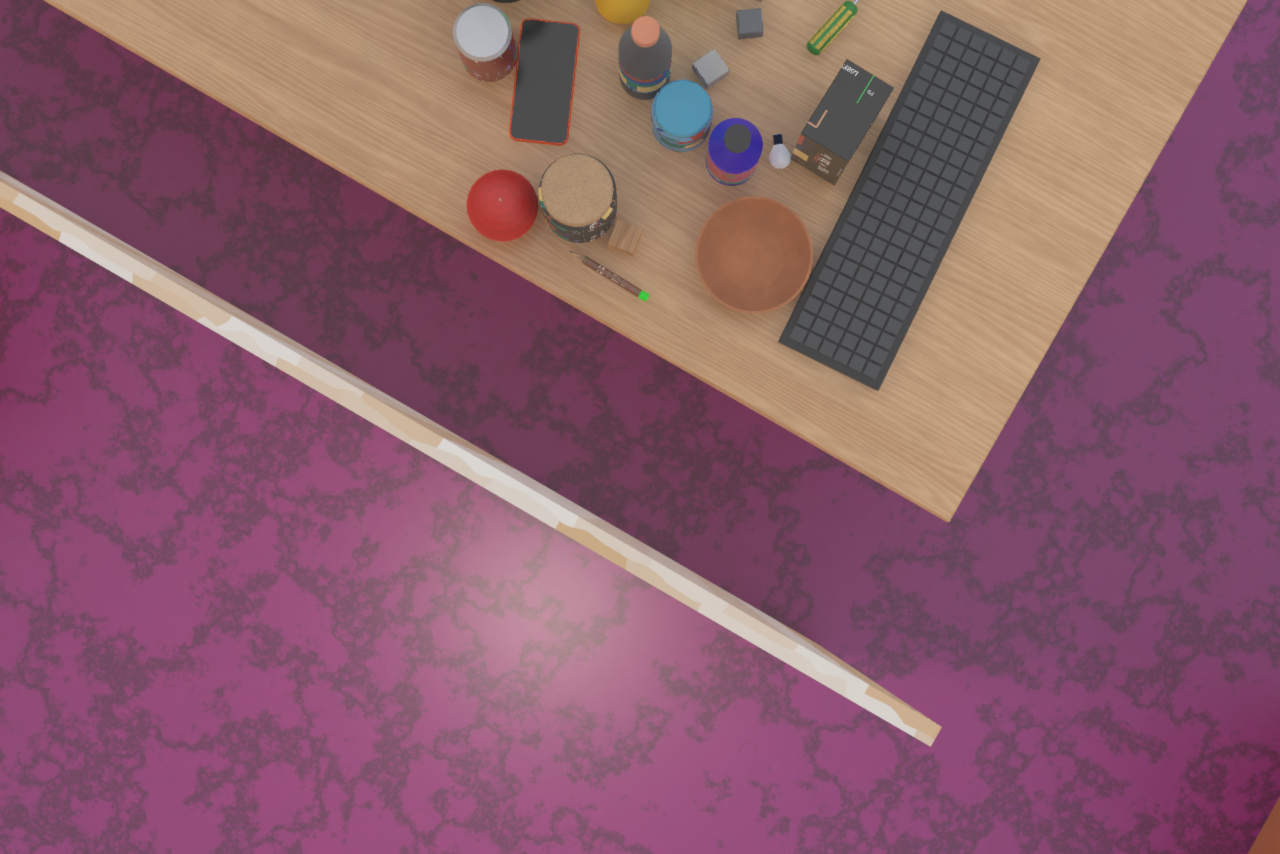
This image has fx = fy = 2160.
The phone at pixel 544,82 is at a depth of two hundred fifty-three centimetres.
As the crow flies, the surface at 958,146 to the keyboard at pixel 909,200 is eight centimetres.
Measured from the camera, the closer of the surface at 702,394 and the bottle at pixel 733,151 is the bottle at pixel 733,151.
The pencil at pixel 612,276 sits two hundred fifty-one centimetres from the camera.
From the viewpoint of this photo, the keyboard at pixel 909,200 is two hundred fifty-one centimetres away.
The segment joining the bottle at pixel 733,151 and the surface at 414,428 has a length of sixty-three centimetres.
